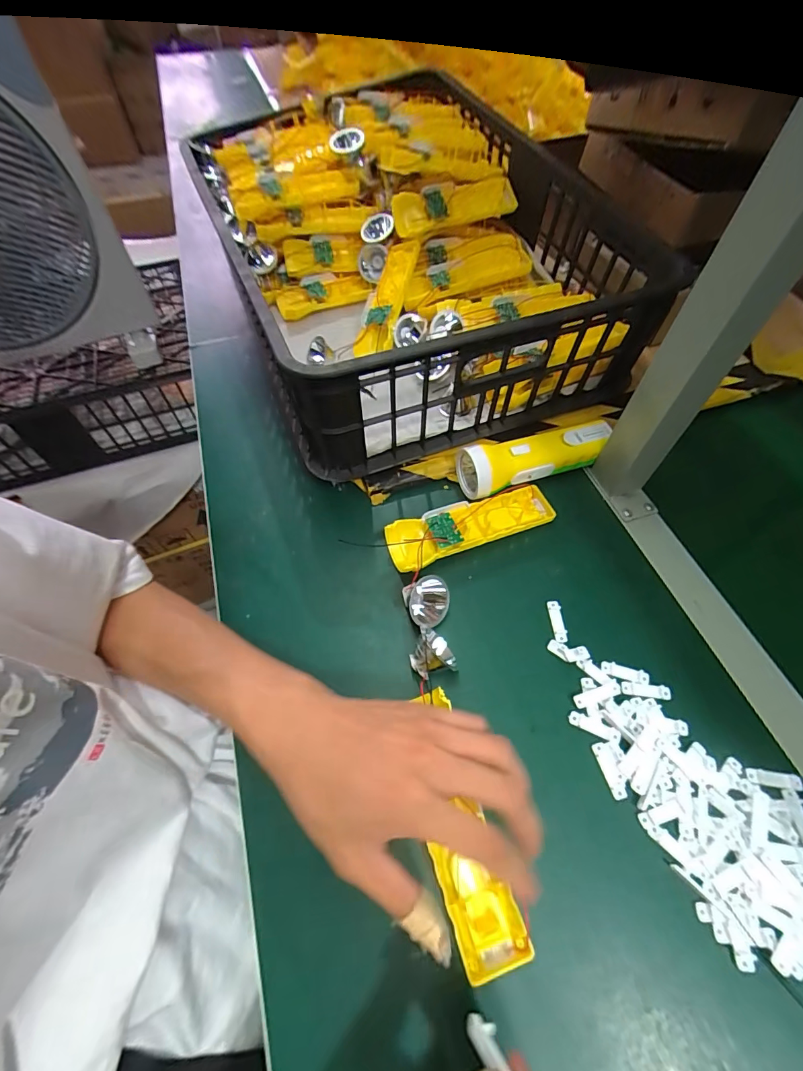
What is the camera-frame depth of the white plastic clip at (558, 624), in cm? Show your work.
Edges: (552, 600), (562, 643)
Actual span across the line of sight ≈ 3.9 cm
Span in pixels = sqrt((562 - 552)^2 + (643 - 600)^2) = 44 px
Focal length ≈ 430 px
Depth = focal length * actual span / span in pixels = 430 * 3.9 / 44 = 38.1 cm
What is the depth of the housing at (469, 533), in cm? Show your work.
Edges: (389, 554), (544, 495)
Actual span across the line of sight ≈ 16.1 cm
Span in pixels = sqrt((544 - 389)^2 + (554 - 495)^2) = 166 px
Depth = focal length * actual span / span in pixels = 430 * 16.1 / 166 = 41.7 cm
